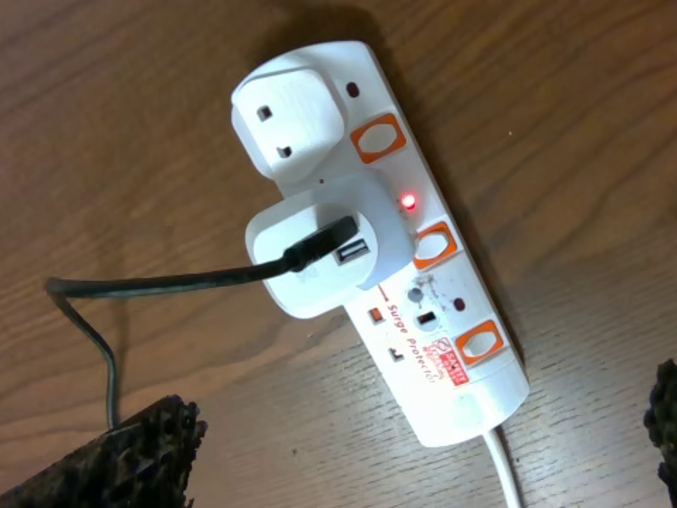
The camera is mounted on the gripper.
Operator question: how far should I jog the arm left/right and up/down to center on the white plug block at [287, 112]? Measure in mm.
51 to the left, 44 up
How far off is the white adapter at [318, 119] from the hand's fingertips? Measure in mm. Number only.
143
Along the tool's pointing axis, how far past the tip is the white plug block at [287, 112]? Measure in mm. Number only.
134
